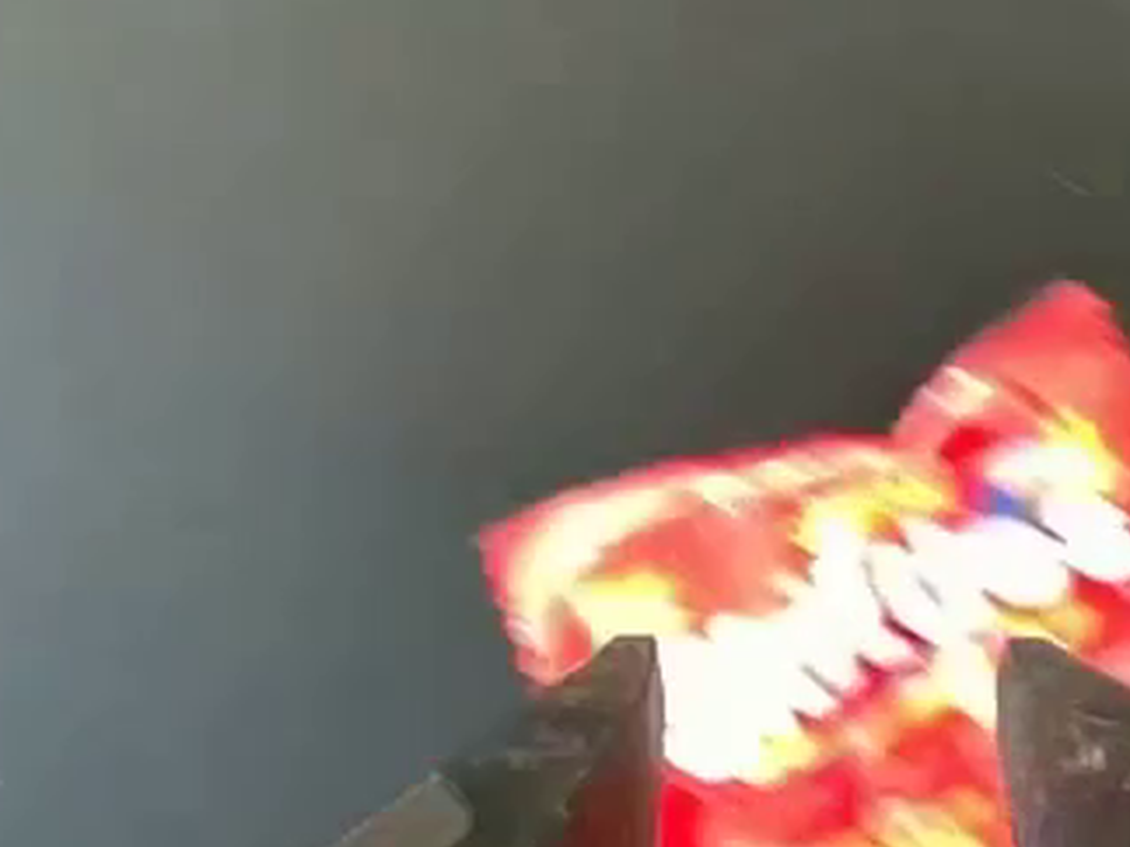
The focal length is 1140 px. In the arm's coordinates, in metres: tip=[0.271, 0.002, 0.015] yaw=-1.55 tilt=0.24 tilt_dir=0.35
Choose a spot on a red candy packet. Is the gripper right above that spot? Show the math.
Red candy packet: pixel (827, 565)
Spot straight below the gripper: (842, 665)
Gap right in the picture: about -0.002 m
Gap up in the picture: about 0.010 m
Picture right, in the arm's axes = (cos(yaw), sin(yaw)) = (cos(-1.55), sin(-1.55)) = (0.021, -1.000)
Picture up, in the arm's axes = (-sin(yaw), cos(yaw)) = (1.000, 0.021)
Move = gap right * picture right + gap up * picture up = -0.002 * (0.021, -1.000) + 0.010 * (1.000, 0.021) = (0.010, 0.002) m
Target = tip + move = (0.271, 0.002) + (0.010, 0.002) = (0.281, 0.004) m
Distance to move = sqrt(0.010^2 + 0.002^2) = 0.010 m
Lined up (within 0.02 m)? 0.010 < 0.02, so yes
